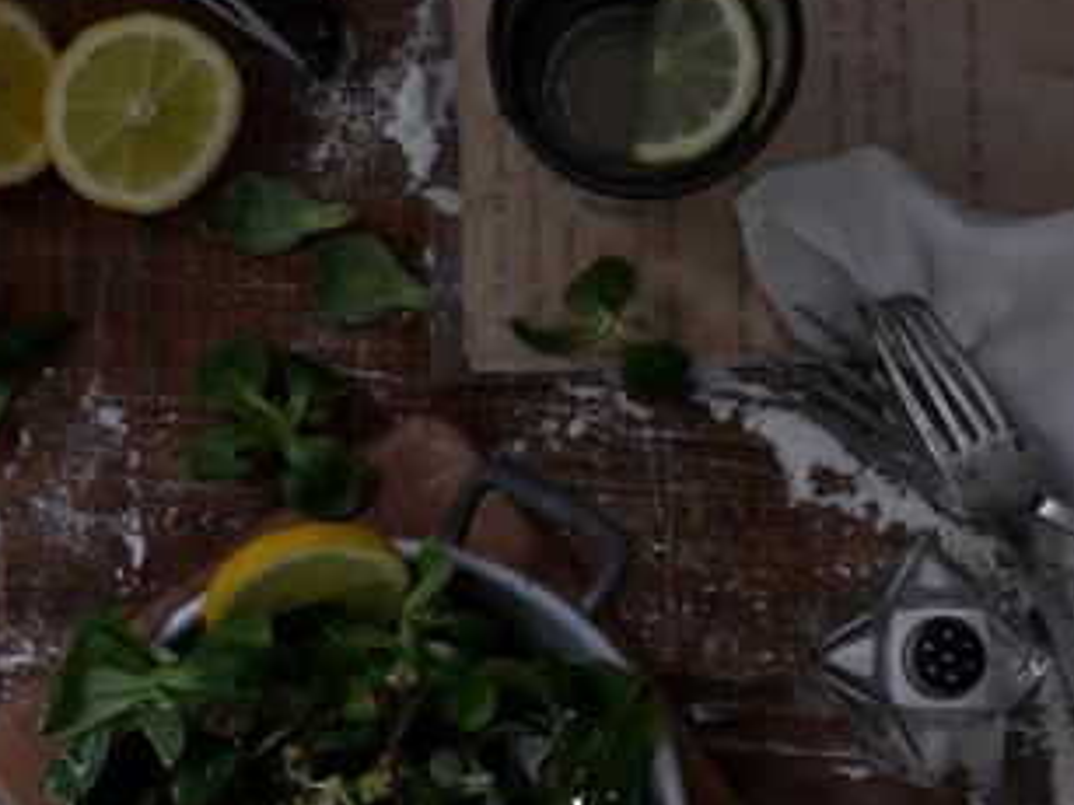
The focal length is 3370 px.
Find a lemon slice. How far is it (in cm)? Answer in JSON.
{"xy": [697, 68], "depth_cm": 93.4}
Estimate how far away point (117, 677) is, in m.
0.848
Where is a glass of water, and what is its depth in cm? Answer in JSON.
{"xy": [645, 43], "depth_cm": 95.5}
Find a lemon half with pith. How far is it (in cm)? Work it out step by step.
Pixel: (141, 113)
Edges: (75, 187), (208, 36)
Apparent size = sqrt((208 - 75)^2 + (187 - 36)^2) = 201 px
True size: about 5.6 cm
Depth = focal length * true size / apparent size = 3370 * 5.6 / 201 = 93.9 cm
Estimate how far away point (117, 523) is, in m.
0.960
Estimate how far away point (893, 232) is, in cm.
94.7
